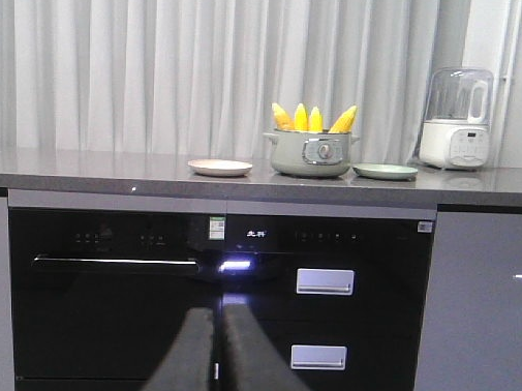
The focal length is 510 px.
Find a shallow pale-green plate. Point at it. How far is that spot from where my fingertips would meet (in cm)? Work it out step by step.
Where the fingertips would meet: pixel (217, 339), depth ≈ 12.0 cm
Shallow pale-green plate: pixel (385, 173), depth ≈ 150.5 cm
Forward = object depth - fingertip depth = 150.5 - 12.0 = 138.5 cm
Right of the fingertips ≈ 49.3 cm
Down from the fingertips ≈ -14.1 cm
Distance = sqrt(forward^2 + right^2 + down^2) = sqrt(138.5^2 + 49.3^2 + (-14.1)^2) = 147.7 cm
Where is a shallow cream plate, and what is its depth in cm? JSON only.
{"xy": [220, 169], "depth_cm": 142.3}
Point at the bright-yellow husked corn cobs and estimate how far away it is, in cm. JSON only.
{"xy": [314, 119], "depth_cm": 161.9}
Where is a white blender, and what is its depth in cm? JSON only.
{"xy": [454, 121], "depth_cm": 181.4}
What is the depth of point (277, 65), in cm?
191.8
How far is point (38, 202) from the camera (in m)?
1.352
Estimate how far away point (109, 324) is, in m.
1.430
